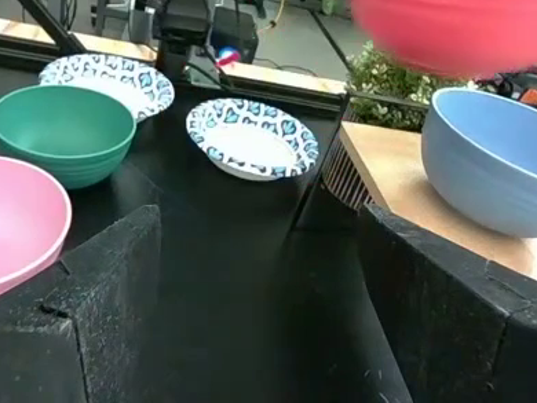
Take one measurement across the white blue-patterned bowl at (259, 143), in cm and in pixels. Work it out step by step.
Actual span ≈ 19.5 cm
Edges: (186, 118), (314, 161)
Apparent span = √((314 − 186)² + (161 − 118)²) = 135 px
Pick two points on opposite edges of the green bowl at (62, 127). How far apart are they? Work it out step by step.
Actual span ≈ 16.0 cm
Edges: (5, 95), (122, 161)
Apparent span = √((122 − 5)² + (161 − 95)²) = 134 px
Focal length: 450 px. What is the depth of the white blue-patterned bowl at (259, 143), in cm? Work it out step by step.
Distance = focal length × actual span / apparent span = 450 × 19.5 / 135 = 65.0 cm
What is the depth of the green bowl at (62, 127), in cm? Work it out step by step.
Distance = focal length × actual span / apparent span = 450 × 16.0 / 134 = 53.7 cm
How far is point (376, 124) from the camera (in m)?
0.539
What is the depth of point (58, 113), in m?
0.573
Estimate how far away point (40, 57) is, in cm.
78.2
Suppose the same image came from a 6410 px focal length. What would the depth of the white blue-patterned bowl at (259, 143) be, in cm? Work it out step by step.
Distance = focal length × actual span / apparent span = 6410 × 19.5 / 135 = 925.9 cm
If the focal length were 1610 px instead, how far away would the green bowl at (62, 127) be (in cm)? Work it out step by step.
Distance = focal length × actual span / apparent span = 1610 × 16.0 / 134 = 192.2 cm
